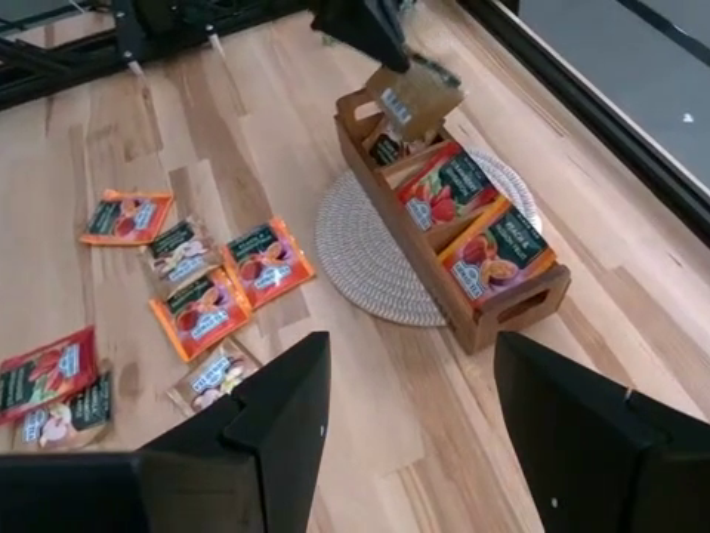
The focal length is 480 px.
Q1. Is the horizontal gap from the wooden tray at x=525, y=302 to the left edge bigger than half the image width? Format: JSON
A1. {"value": "yes"}

Q2. Would the part of the wooden tray at x=525, y=302 survive a crop that discards the right half of the image? Format: JSON
A2. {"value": "no"}

